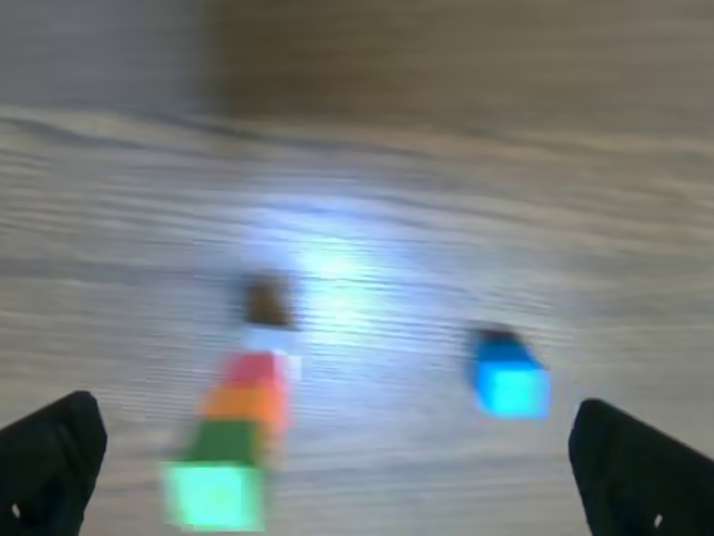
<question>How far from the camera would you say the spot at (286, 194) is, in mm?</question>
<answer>232 mm</answer>
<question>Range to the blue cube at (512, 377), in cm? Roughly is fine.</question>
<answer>23 cm</answer>
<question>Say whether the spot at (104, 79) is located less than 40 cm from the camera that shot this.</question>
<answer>Yep</answer>
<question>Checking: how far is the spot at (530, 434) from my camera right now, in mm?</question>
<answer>268 mm</answer>
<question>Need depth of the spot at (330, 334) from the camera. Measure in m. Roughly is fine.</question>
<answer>0.25 m</answer>
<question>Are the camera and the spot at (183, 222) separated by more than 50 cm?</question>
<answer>Nope</answer>
